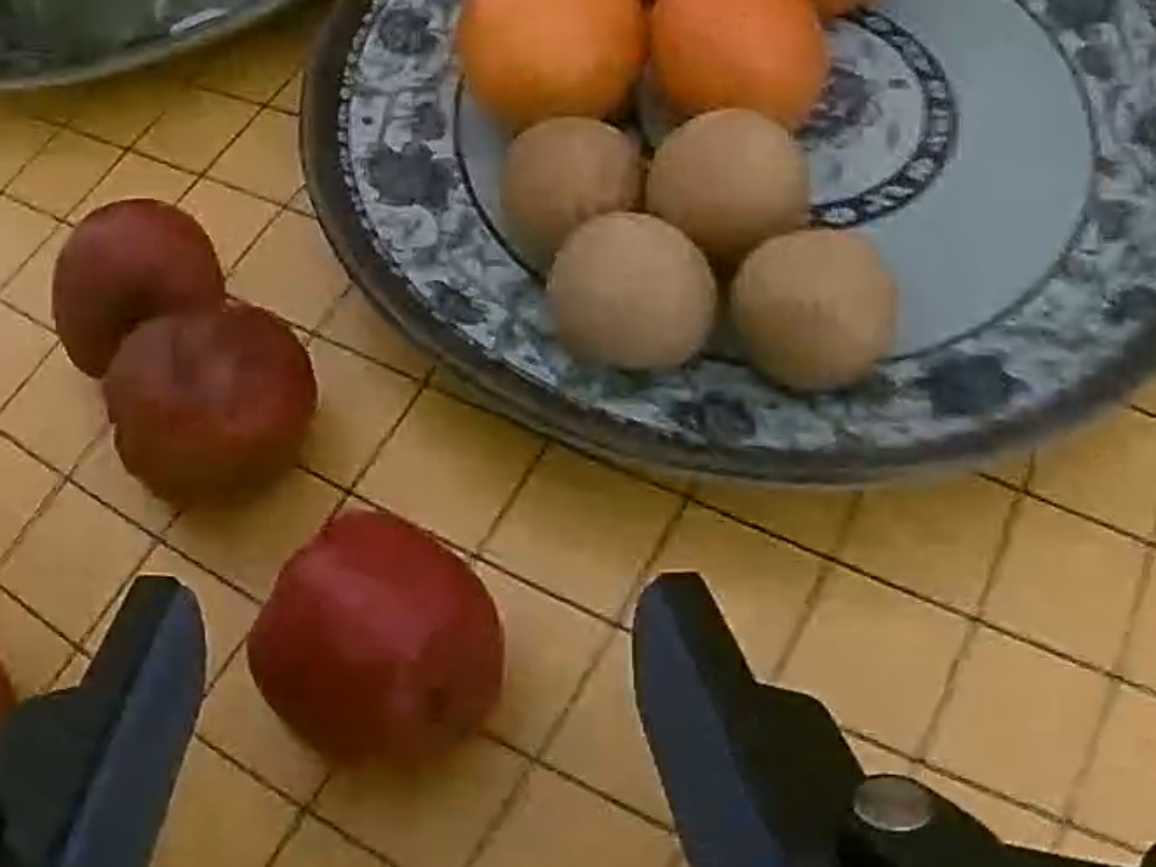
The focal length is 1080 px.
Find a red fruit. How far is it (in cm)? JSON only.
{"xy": [375, 645], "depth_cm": 12.3}
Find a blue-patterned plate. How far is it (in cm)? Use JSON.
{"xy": [1012, 126], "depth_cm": 17.3}
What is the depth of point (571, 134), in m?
0.165
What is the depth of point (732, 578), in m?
0.145
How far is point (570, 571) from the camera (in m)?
0.151
